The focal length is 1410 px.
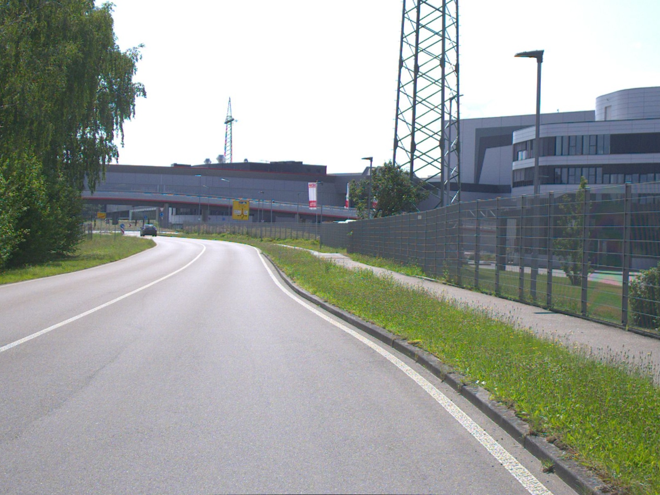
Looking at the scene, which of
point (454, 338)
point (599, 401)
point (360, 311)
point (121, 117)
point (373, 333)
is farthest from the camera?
point (121, 117)

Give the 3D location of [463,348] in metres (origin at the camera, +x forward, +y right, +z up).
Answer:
(15.94, 1.50, -1.13)

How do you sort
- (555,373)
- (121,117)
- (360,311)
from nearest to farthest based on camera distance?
(555,373)
(360,311)
(121,117)

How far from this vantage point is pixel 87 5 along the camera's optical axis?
47980 millimetres

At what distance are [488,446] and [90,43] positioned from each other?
48957 millimetres

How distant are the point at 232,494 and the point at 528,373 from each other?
5420 mm

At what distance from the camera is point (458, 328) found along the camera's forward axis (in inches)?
732

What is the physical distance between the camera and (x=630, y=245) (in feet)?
69.2

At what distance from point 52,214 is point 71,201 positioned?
131 inches

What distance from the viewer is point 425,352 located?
52.9 feet

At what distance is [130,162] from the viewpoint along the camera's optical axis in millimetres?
73335

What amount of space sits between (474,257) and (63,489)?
27.5 metres

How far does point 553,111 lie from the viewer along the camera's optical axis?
91.0 feet

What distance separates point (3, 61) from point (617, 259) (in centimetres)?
3082

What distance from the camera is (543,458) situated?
30.3 ft

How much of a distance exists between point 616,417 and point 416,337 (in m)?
8.34

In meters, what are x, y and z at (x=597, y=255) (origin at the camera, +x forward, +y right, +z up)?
(23.15, 4.37, -0.12)

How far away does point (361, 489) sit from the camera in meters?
8.32

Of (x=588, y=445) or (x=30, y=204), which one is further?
(x=30, y=204)

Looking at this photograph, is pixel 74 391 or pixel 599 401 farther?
pixel 74 391

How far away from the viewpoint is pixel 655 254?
19694 millimetres

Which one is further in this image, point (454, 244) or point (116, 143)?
point (116, 143)

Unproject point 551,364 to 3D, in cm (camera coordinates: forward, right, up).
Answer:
(1367, 214, -112)
